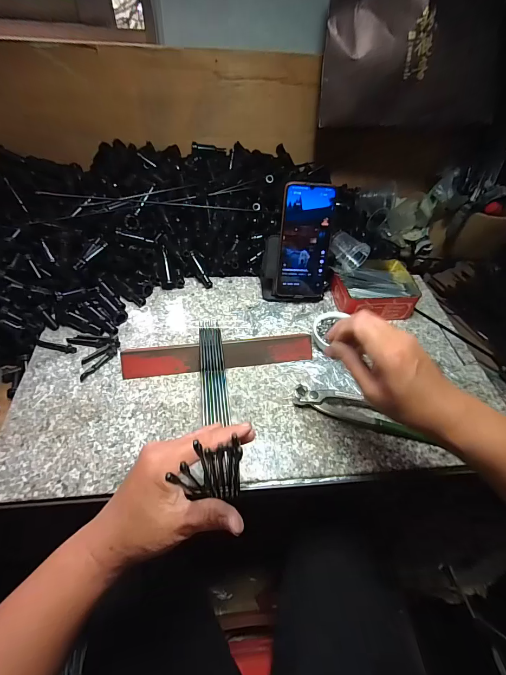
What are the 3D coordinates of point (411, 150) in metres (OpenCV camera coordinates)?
(0.339, -0.399, 0.693)

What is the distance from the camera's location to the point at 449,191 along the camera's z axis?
655mm

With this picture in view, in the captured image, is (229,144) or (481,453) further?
(229,144)

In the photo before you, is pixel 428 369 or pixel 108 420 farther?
pixel 108 420

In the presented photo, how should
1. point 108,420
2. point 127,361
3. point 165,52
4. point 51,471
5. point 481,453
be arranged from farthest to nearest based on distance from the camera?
point 165,52, point 127,361, point 108,420, point 51,471, point 481,453

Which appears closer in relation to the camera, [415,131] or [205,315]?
[205,315]

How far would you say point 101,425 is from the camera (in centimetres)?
38.8

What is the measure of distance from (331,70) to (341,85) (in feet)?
0.089

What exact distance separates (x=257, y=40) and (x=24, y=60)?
1.347 ft

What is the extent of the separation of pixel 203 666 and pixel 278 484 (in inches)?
9.52

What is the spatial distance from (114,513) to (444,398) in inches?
10.84

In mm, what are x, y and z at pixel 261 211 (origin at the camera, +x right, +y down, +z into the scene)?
(16, -225, 576)

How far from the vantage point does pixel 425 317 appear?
54.8 centimetres

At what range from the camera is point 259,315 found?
52.6 centimetres

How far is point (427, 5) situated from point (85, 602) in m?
0.805

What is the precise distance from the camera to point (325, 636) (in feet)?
1.352

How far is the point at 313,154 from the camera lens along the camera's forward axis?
26.70 inches

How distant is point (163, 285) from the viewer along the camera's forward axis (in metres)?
0.544

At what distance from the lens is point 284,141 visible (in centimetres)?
65.6

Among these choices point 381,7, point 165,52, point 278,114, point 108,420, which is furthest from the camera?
point 278,114

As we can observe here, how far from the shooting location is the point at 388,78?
1.710 feet

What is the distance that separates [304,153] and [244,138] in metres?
0.129

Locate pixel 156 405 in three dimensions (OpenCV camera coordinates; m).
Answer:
(-0.121, 0.086, 0.410)
